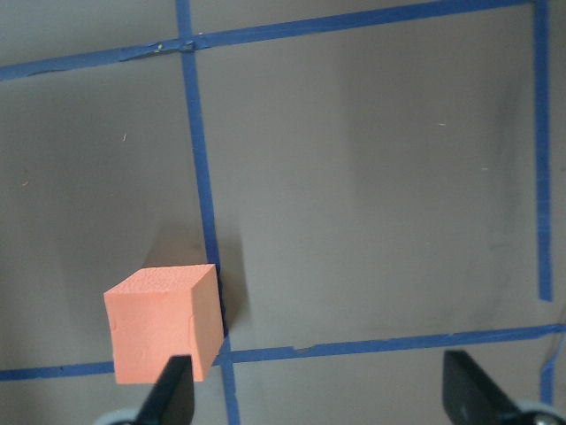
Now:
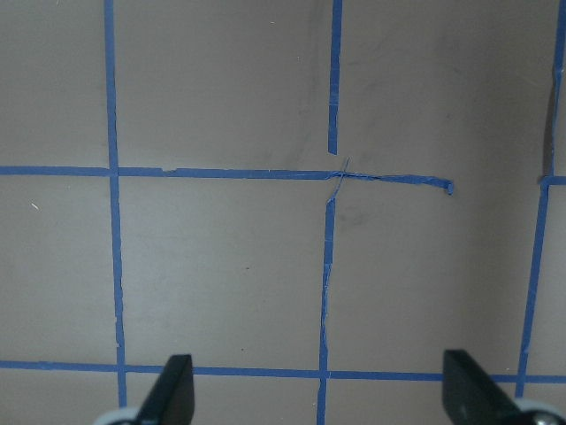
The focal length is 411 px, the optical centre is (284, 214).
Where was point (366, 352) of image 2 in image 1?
out of view
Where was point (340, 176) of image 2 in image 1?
[560, 332]
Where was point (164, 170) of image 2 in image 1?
[296, 348]
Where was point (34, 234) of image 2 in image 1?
out of view
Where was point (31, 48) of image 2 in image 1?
[93, 204]
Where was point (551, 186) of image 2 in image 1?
out of view
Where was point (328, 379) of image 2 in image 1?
out of view
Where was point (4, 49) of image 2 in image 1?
[57, 210]
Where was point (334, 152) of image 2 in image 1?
[549, 298]
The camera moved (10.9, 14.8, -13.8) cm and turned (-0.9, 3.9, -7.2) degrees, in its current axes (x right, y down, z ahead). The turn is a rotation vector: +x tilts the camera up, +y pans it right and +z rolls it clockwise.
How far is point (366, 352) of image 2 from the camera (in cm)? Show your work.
Match in image 1: out of view, so can't triangulate
Depth ≈ 48.8 cm
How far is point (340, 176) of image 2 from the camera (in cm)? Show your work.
Match in image 1: (560, 332)
Lens distortion: small
Without the rotation = (560, 332) rotated by (0.9, -3.9, 7.2) degrees = (504, 351)
Disparity in y = 351 − 176 = 175 px
Pixels from centre = 351 − 214 = 137 px
Depth = (focal length × move down − pixels from centre × move ahead) ÷ disparity = (411 × 14.8 − 137 × (-13.8)) ÷ 175 = (6082.8 − (-1890.6)) ÷ 175 = 7973.4 ÷ 175 = 45.6 cm
